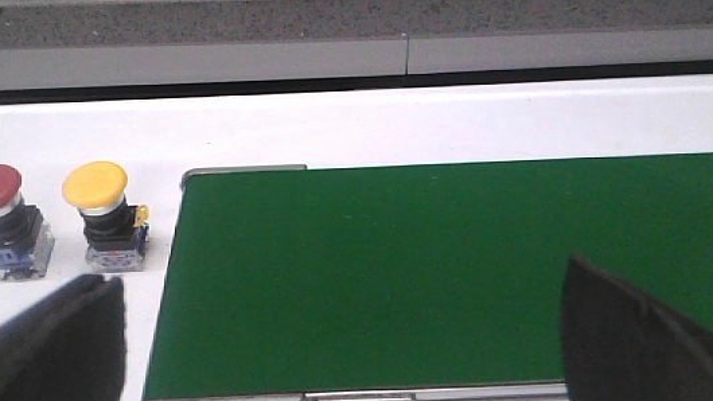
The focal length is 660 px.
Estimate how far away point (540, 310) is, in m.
0.343
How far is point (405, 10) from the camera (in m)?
0.533
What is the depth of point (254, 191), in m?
0.407
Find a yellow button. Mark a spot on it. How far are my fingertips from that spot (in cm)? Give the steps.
Where the fingertips would meet: at (342, 353), depth ≈ 11.6 cm
Yellow button: at (96, 185), depth ≈ 40.7 cm
Forward = object depth - fingertip depth = 40.7 - 11.6 = 29.1 cm
Right of the fingertips ≈ -15.1 cm
Down from the fingertips ≈ -2.1 cm
Distance = √(forward² + right² + down²) = √(29.1² + (-15.1)² + (-2.1)²) = 32.9 cm
